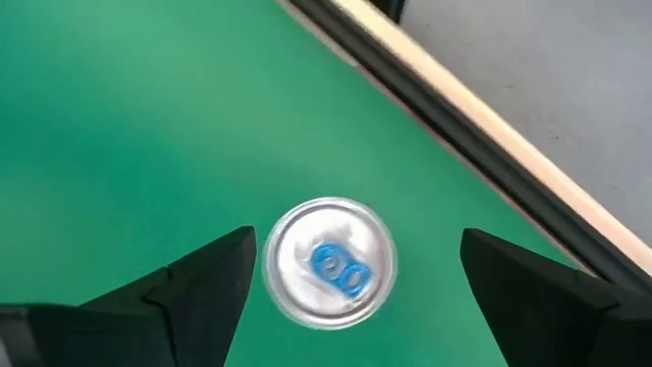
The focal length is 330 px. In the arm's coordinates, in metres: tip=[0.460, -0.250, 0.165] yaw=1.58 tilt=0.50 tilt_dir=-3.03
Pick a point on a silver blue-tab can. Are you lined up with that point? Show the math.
Silver blue-tab can: pixel (329, 266)
Where the gripper would land: (357, 240)
Gap right in the image ~ -0.012 m
Gap up in the image ~ -0.010 m
Image right, in the arm's axes = (cos(yaw), sin(yaw)) = (cos(1.58), sin(1.58)) = (-0.009, 1.000)
Image up, in the arm's axes = (-sin(yaw), cos(yaw)) = (-1.000, -0.009)
Move = gap right * image right + gap up * image up = -0.012 * (-0.009, 1.000) + (-0.010) * (-1.000, -0.009) = (0.010, -0.012) m
Target = tip + move = (0.460, -0.250) + (0.010, -0.012) = (0.470, -0.262) m
Distance to move = sqrt(0.010**2 + (-0.012)**2) = 0.016 m
Lined up (within 0.02 m)? 0.016 < 0.02, so yes
